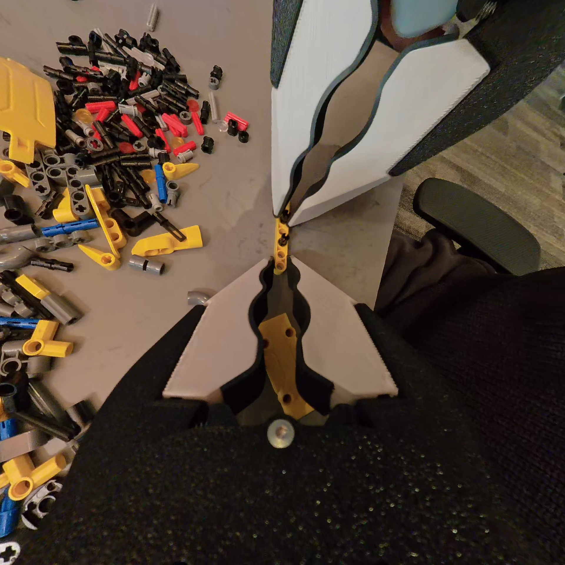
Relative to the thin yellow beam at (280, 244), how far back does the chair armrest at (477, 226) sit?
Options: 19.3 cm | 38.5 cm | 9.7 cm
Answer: 19.3 cm
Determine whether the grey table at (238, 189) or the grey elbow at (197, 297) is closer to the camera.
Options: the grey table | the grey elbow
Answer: the grey elbow
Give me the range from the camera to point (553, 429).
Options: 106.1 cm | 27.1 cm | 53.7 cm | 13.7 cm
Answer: 13.7 cm
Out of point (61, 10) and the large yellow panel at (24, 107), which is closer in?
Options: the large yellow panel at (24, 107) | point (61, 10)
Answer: the large yellow panel at (24, 107)
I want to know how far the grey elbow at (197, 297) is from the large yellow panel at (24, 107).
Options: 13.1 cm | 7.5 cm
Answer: 13.1 cm
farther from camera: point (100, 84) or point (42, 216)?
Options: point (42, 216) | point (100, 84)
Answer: point (100, 84)
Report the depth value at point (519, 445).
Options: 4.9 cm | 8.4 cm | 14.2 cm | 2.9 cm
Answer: 14.2 cm
